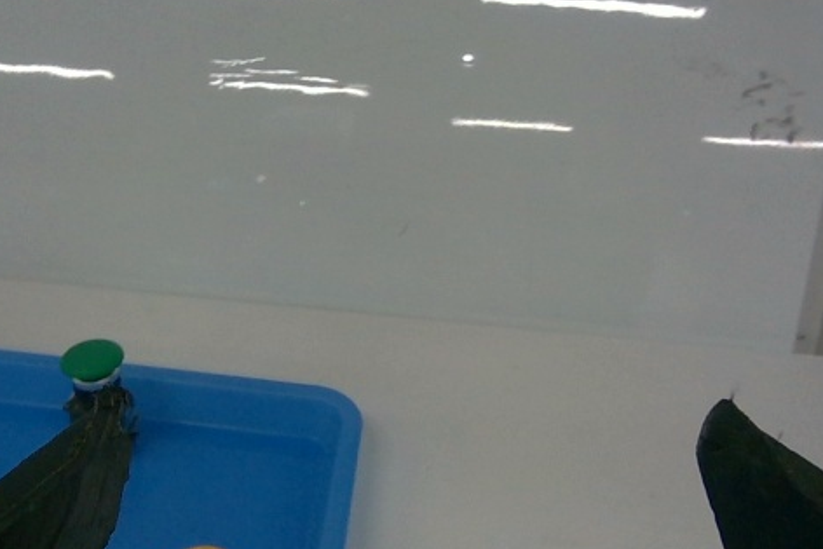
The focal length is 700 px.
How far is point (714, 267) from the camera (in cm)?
61.7
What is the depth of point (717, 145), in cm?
59.4
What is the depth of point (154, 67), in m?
0.626
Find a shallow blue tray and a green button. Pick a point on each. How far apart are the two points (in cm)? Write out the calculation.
Shallow blue tray: at (243, 460), depth ≈ 46.5 cm
Green button: at (96, 359), depth ≈ 43.4 cm
Difference across the image ≈ 11.1 cm
Depth difference = 46.5 − 43.4 = 3.1 cm
Straight-line distance = √(difference across the image² + depth difference²) = √(11.1² + 3.1²) = 11.5 cm
